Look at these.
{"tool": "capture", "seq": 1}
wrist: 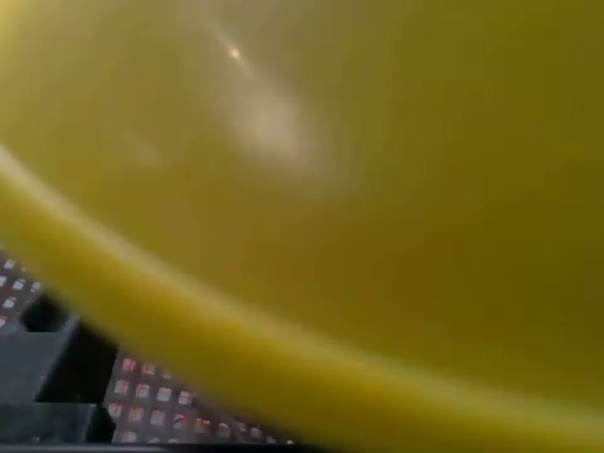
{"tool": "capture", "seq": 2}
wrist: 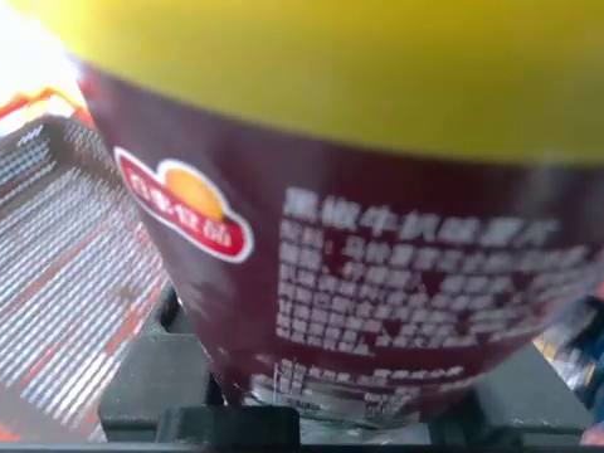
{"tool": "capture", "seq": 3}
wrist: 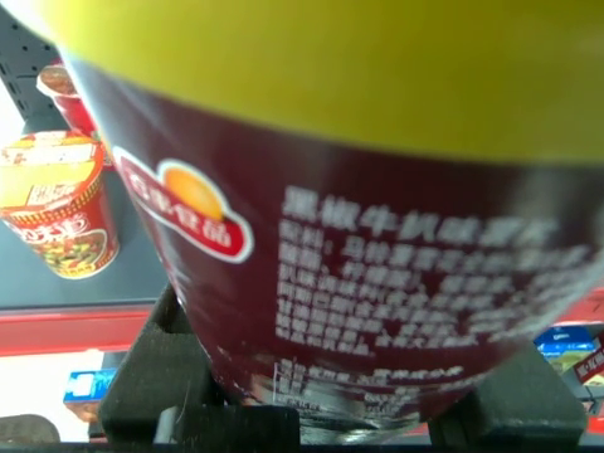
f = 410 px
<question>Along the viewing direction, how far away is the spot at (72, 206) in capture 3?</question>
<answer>286 mm</answer>
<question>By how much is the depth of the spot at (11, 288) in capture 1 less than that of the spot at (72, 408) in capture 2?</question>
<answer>180 mm</answer>
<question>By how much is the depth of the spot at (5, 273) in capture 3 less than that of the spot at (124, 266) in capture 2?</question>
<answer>164 mm</answer>
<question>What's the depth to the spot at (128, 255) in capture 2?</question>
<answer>520 mm</answer>
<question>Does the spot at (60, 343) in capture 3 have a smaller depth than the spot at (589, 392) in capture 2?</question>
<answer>yep</answer>
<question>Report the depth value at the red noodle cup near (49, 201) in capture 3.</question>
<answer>278 mm</answer>
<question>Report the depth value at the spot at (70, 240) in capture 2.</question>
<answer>520 mm</answer>
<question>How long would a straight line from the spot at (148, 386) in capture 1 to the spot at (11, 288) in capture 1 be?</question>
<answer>97 mm</answer>
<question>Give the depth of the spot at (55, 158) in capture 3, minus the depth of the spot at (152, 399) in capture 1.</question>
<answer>102 mm</answer>
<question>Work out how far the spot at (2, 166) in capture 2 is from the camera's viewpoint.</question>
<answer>534 mm</answer>
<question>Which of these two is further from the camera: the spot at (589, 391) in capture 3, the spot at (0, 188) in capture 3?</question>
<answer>the spot at (589, 391) in capture 3</answer>
